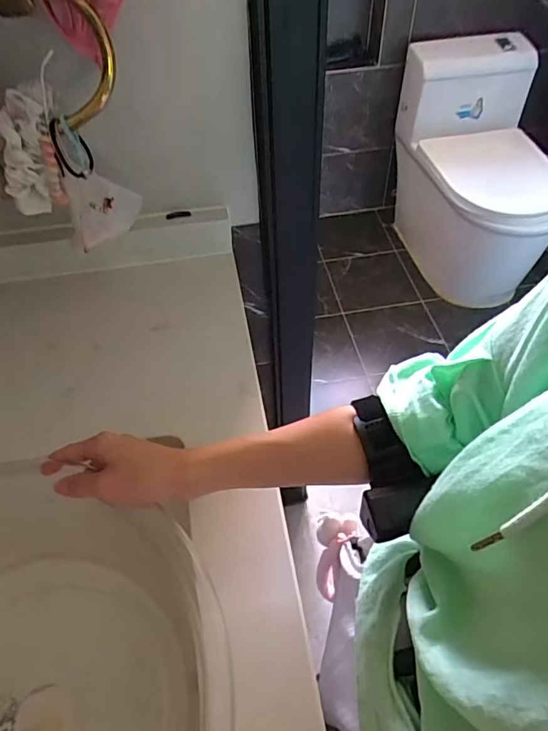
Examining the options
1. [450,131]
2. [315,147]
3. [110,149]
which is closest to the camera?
[110,149]

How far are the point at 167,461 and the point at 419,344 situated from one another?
4.989 ft

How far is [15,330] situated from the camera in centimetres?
58.8

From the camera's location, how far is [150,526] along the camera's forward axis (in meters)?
0.384

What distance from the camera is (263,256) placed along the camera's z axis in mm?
739

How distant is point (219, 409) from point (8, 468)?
0.668 ft

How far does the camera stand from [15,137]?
41.7cm

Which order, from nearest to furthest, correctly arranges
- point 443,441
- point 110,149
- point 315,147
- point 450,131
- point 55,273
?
1. point 443,441
2. point 110,149
3. point 55,273
4. point 315,147
5. point 450,131

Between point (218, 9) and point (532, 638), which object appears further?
point (218, 9)

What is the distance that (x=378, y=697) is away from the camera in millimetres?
327

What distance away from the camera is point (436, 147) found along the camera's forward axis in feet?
5.782

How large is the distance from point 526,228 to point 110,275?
1.405 meters

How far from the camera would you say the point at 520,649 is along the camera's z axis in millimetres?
221

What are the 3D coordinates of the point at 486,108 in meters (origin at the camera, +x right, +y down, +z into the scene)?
(0.816, -0.986, 1.895)

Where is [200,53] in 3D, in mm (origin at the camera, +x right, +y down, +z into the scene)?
(-79, -333, 528)

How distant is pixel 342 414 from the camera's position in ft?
1.220

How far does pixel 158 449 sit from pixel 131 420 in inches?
5.99

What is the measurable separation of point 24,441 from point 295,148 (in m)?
0.999

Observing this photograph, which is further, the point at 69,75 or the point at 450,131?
the point at 450,131

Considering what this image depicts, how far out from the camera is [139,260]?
0.649 m

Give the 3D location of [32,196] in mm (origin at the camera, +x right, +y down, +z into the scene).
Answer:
(-227, -159, 465)

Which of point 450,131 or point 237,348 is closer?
point 237,348

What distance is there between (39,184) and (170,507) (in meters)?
0.319
